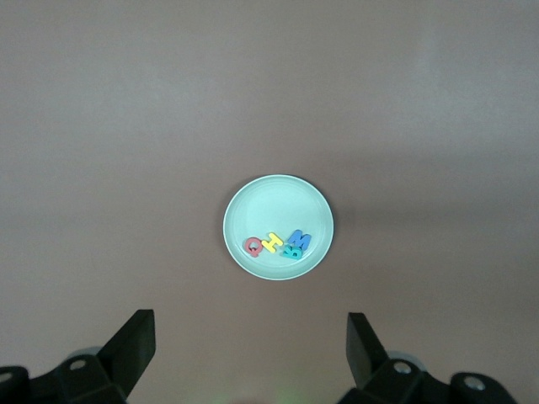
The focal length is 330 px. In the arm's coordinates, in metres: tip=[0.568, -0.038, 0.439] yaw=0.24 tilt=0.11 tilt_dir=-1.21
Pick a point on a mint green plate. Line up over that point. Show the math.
Mint green plate: at (280, 205)
Going straight down, the gripper lands at: (263, 192)
Offset right in the image ≈ 0.030 m
Offset up in the image ≈ -0.025 m
Image right, in the arm's axes = (cos(yaw), sin(yaw)) = (cos(0.24), sin(0.24)) = (0.971, 0.238)
Image up, in the arm's axes = (-sin(yaw), cos(yaw)) = (-0.238, 0.971)
Move = offset right × image right + offset up × image up = 0.030 × (0.971, 0.238) + (-0.025) × (-0.238, 0.971) = (0.035, -0.017) m
Target = tip + move = (0.568, -0.038) + (0.035, -0.017) = (0.603, -0.055) m
Length of the move = √(0.035² + (-0.017)²) = 0.039 m
Lined up before the move (within 0.02 m)? 0.039 ≥ 0.02, so no
